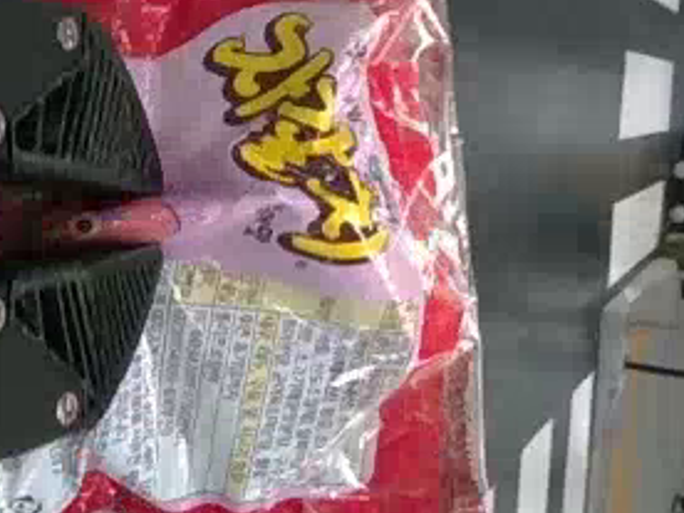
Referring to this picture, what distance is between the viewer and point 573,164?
14.463ft

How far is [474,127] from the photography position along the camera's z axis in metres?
3.372

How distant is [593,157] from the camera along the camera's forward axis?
4.676 m

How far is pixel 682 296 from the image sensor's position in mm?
6287

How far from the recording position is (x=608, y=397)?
214.26 inches

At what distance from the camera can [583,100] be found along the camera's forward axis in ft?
14.499

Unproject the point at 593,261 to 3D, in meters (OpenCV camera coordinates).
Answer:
(1.302, 0.025, 4.944)

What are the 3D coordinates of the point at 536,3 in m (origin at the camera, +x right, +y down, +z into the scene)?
(0.758, -0.991, 3.715)

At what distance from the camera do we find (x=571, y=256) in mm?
4618

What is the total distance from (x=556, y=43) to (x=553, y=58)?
0.215 feet

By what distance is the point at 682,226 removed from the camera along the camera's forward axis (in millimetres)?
6639

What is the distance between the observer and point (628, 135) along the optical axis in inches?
204.19

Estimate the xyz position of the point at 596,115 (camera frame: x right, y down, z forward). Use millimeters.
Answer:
(1233, -689, 4612)
